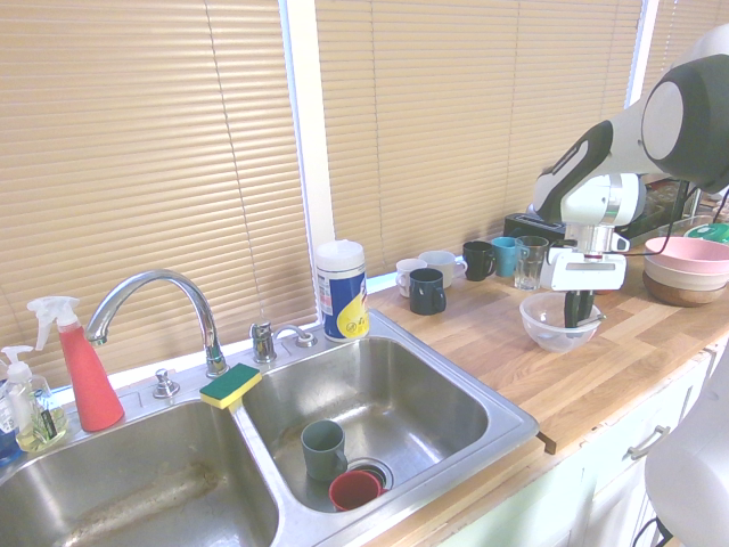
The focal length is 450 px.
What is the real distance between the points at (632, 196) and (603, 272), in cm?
19.9
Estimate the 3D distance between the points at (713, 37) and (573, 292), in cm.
50.9
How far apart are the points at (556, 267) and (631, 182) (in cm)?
18.8
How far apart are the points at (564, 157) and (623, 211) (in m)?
0.149
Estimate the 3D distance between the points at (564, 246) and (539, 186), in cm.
14.8
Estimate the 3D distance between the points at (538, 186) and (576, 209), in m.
0.075
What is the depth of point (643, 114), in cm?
54.4
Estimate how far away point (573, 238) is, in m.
0.863
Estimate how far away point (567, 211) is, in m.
0.766
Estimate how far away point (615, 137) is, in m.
0.591
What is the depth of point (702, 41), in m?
0.458
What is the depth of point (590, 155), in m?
0.622
